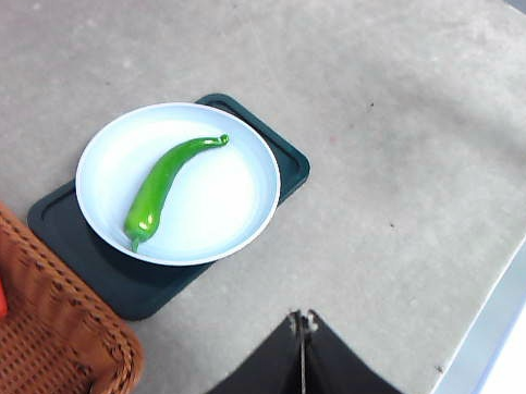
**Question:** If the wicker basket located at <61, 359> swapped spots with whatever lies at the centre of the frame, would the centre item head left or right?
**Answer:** left

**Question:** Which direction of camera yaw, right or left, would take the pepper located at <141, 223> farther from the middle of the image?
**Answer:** right

